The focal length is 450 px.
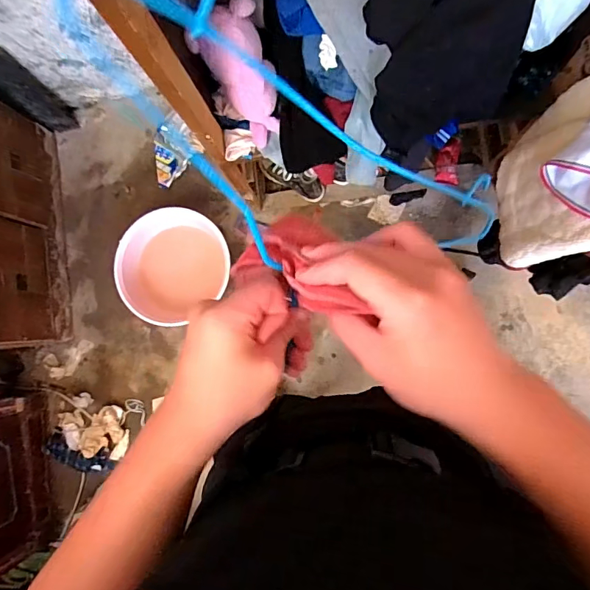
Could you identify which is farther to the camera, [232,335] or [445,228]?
[445,228]

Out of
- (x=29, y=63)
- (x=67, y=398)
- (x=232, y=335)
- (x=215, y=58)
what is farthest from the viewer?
(x=67, y=398)

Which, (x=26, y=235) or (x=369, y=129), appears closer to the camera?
(x=369, y=129)

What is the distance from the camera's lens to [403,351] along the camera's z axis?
0.27 metres

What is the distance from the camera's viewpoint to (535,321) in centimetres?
134.7

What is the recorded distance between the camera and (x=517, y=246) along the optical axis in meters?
0.82

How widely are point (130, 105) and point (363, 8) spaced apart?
992mm

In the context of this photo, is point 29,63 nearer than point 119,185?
Yes

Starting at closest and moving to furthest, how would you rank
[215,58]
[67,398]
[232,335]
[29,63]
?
[232,335] < [215,58] < [29,63] < [67,398]

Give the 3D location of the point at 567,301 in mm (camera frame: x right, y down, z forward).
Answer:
(816, 21, 1340)

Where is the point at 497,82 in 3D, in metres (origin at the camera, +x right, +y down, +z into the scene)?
(0.352, -0.368, 0.781)

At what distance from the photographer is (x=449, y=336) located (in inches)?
10.31

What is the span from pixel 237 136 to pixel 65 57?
0.71 m

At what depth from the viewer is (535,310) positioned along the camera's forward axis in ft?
4.43

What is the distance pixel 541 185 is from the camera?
760 millimetres

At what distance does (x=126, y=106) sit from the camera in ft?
4.98

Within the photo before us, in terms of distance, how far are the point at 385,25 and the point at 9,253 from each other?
115.7 cm

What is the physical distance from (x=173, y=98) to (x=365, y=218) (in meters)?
0.86

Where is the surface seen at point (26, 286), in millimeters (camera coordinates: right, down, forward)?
(-801, -25, 1328)

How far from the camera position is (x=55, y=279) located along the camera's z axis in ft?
4.78

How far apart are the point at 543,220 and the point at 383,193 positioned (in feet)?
2.25

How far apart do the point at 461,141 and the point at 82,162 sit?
1272 millimetres

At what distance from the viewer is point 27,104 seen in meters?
1.49
